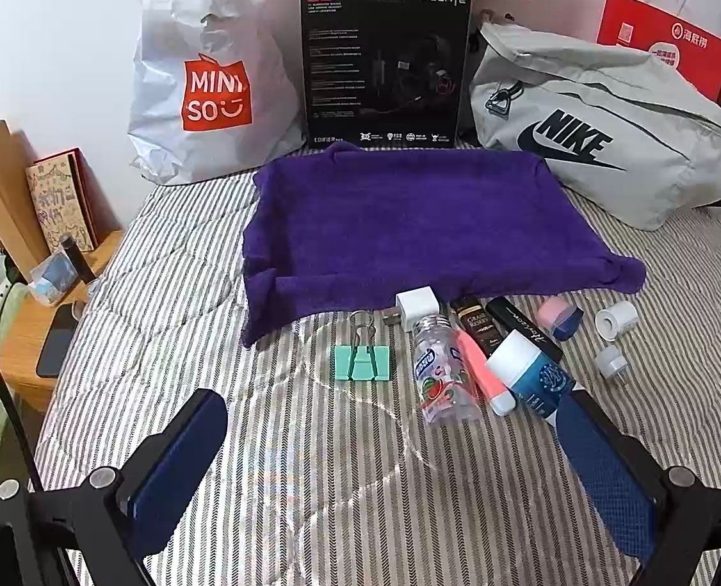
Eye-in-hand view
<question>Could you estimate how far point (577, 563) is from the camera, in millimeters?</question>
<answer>It's roughly 183 millimeters from the lens.</answer>
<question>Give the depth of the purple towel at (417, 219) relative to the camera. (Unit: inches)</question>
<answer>16.3 inches or so.</answer>
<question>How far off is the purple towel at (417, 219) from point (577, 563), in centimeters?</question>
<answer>Straight line: 35.6 centimeters.</answer>
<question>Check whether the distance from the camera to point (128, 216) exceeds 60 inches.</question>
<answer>No.</answer>
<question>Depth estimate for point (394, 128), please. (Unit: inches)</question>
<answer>Somewhere near 20.1 inches.</answer>
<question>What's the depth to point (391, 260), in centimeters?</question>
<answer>About 37.3 centimeters.</answer>
